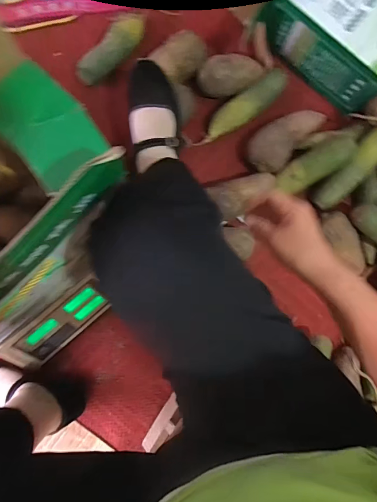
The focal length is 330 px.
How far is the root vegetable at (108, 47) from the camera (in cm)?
62.7
